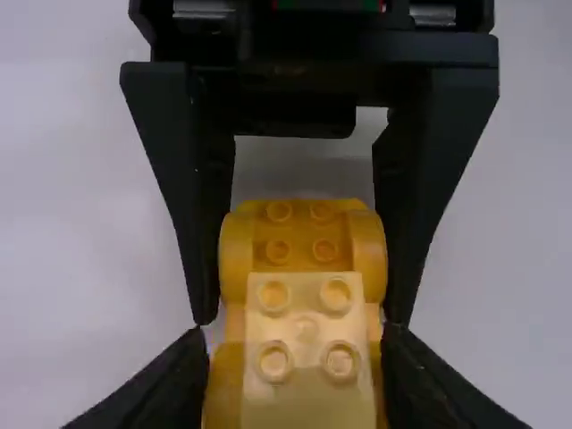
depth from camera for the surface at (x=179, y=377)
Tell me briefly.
Maybe 7.2 centimetres.
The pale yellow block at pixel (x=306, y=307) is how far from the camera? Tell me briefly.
Maybe 9.5 centimetres.
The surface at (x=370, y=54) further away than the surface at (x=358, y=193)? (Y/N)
N
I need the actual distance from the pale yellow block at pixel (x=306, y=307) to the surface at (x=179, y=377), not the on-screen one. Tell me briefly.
Around 3.6 centimetres.
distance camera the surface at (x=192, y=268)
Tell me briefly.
About 10.9 centimetres.
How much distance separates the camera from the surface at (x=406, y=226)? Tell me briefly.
Approximately 10.4 centimetres.
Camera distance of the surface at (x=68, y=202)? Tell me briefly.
Estimated at 15.9 centimetres.
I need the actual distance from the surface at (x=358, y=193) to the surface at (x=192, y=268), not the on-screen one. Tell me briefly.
Straight line: 8.6 centimetres.
